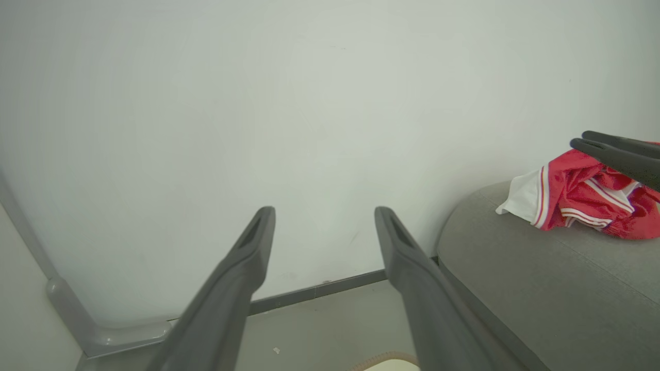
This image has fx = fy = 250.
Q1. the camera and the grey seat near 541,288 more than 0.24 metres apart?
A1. yep

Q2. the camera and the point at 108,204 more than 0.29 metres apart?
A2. yep

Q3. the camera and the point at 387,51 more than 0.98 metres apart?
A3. nope

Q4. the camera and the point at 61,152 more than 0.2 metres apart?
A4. yep

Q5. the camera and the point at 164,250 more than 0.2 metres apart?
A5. yep

